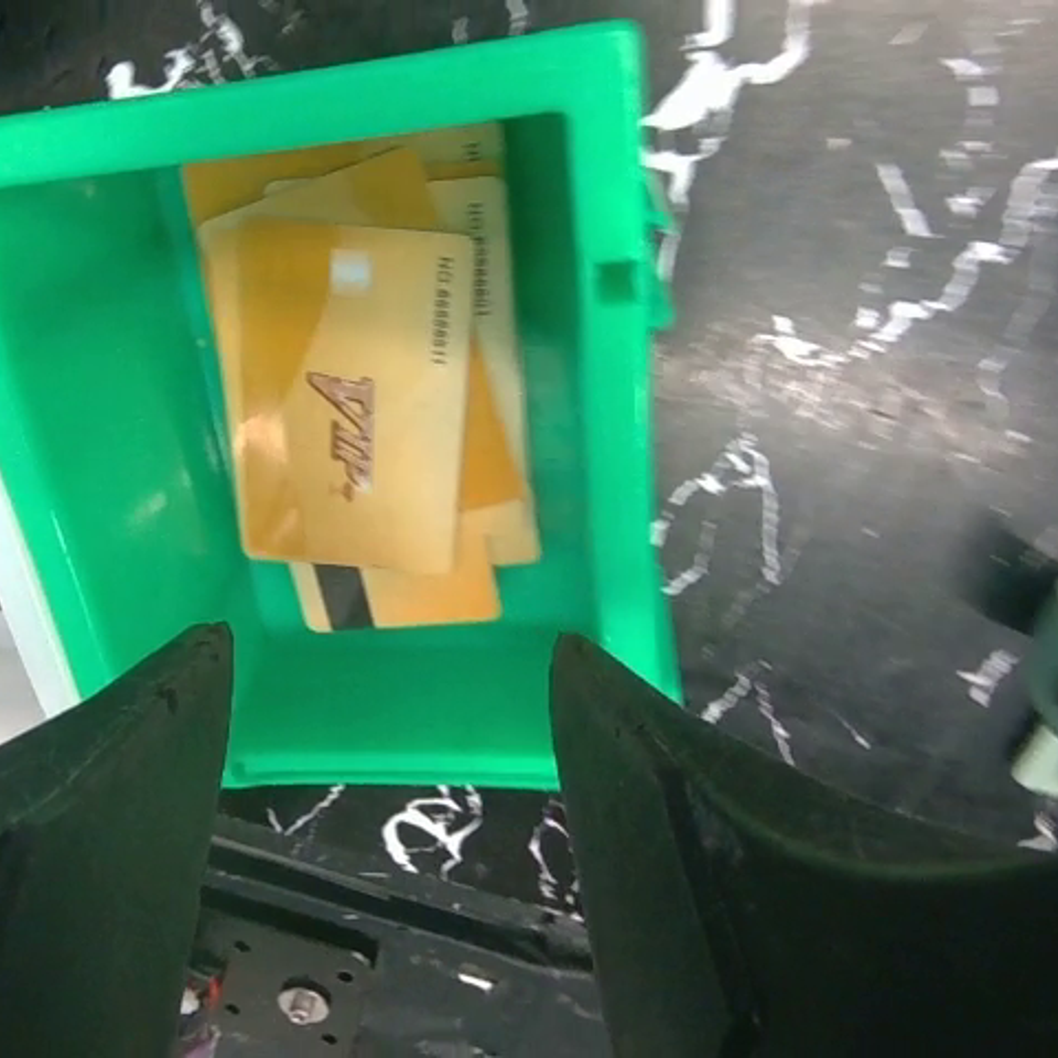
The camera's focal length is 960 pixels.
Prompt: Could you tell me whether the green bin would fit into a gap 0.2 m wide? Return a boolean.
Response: True

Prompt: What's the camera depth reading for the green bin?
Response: 0.148 m

